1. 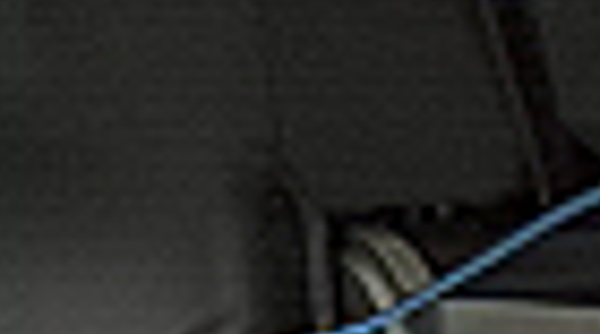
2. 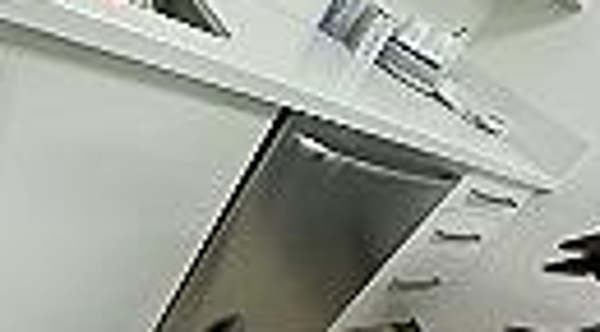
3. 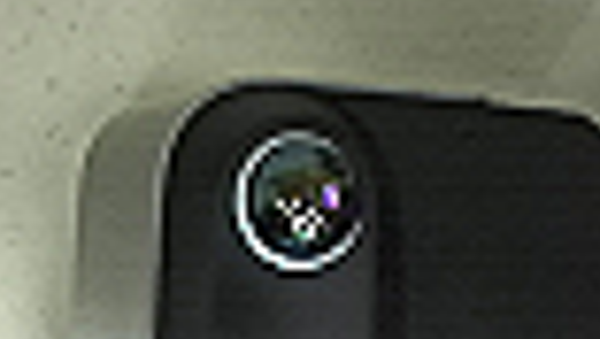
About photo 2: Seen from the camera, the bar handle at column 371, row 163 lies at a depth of 924 millimeters.
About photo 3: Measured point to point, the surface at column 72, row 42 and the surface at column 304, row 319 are 363 millimeters apart.
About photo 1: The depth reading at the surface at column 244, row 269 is 426 millimeters.
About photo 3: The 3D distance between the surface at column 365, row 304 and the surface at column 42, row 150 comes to 338 millimeters.
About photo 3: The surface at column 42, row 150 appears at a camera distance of 523 millimeters.
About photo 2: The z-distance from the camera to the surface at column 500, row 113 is 1586 millimeters.
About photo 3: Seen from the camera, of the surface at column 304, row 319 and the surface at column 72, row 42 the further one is the surface at column 72, row 42.
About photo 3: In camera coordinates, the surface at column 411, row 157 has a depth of 300 millimeters.
